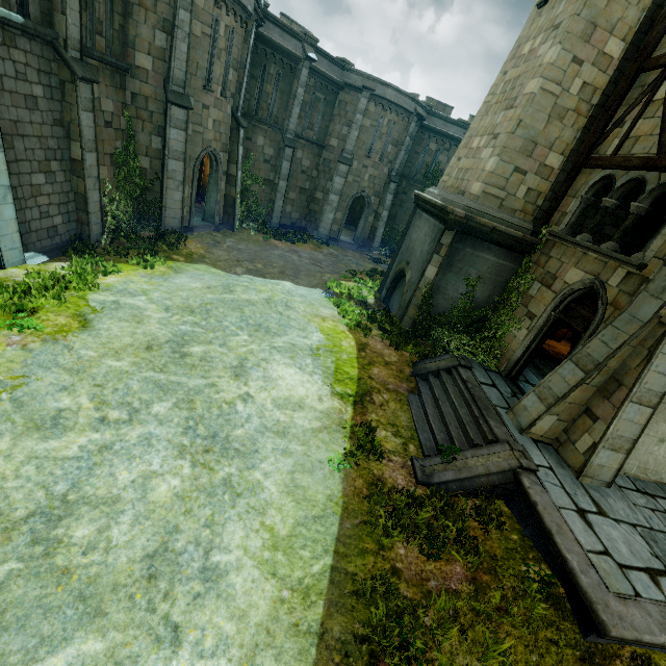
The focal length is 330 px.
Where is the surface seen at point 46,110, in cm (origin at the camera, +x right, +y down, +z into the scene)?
(-817, -633, 948)

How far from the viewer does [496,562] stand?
5926 millimetres

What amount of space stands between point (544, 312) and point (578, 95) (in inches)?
247

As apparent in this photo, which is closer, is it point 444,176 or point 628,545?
point 628,545

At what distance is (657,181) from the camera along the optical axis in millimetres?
7641

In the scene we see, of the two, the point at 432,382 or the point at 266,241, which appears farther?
the point at 266,241

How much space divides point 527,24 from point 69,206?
54.8ft

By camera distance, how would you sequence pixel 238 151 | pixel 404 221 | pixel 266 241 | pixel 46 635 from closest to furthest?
pixel 46 635
pixel 238 151
pixel 266 241
pixel 404 221

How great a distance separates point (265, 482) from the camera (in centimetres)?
612

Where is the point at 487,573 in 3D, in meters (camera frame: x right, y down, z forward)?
(2.67, 4.16, 5.75)

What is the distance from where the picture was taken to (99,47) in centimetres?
1103

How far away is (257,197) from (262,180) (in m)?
1.06

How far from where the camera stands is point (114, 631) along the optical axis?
12.7ft

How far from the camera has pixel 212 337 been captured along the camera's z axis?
8.80 metres

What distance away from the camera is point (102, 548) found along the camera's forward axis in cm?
449

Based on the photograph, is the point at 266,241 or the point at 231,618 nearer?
the point at 231,618

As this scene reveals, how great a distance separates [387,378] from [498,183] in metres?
7.04

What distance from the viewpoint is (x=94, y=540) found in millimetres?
4539

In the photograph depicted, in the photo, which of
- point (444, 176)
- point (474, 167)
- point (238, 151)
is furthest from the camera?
point (238, 151)

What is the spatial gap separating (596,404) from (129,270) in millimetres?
13855

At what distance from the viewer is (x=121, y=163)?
1317cm

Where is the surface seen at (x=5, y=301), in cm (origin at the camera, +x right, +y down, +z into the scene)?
(-695, -67, 707)

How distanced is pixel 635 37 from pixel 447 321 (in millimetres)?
9147
